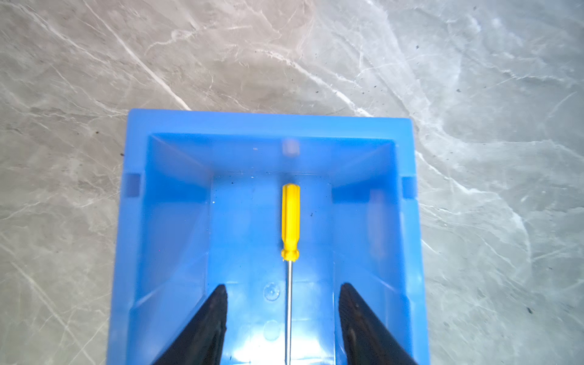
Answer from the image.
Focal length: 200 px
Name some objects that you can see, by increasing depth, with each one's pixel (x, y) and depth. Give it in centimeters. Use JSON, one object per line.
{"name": "blue plastic bin", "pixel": [200, 199], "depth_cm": 18.0}
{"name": "yellow screwdriver", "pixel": [291, 201], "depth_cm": 19.4}

